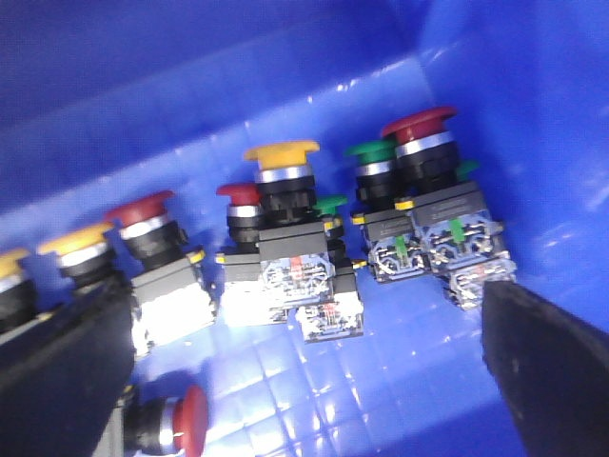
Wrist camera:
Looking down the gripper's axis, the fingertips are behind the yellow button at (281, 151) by 11.2cm.
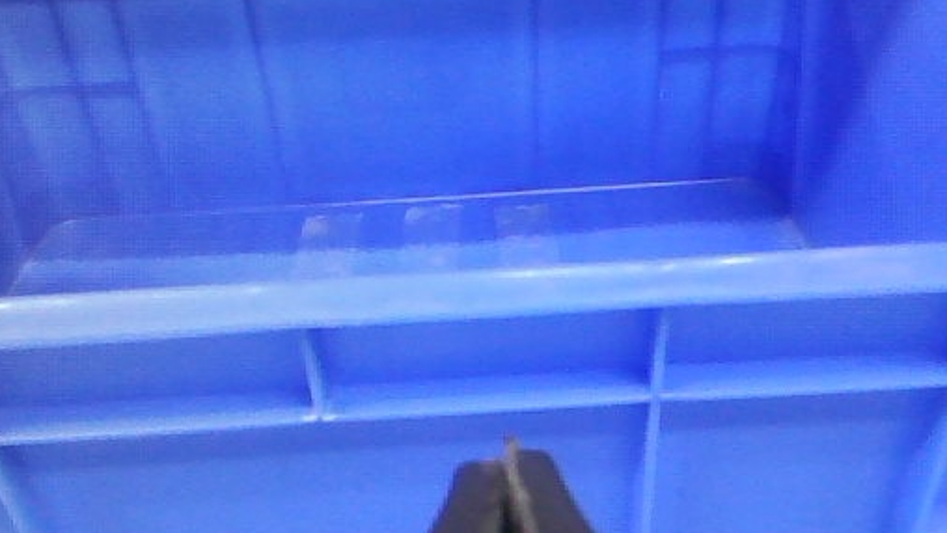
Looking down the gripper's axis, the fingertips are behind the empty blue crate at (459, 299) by 5.3cm.
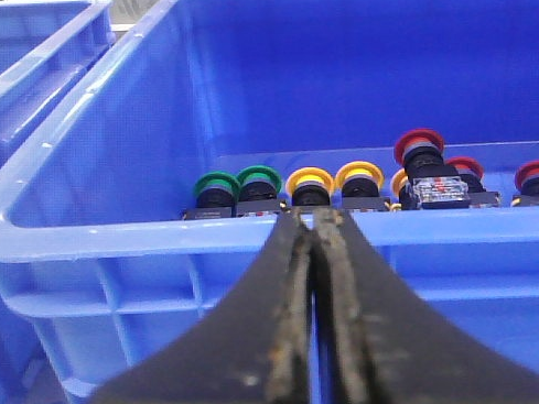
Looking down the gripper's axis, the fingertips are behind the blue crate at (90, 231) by 5.4cm.
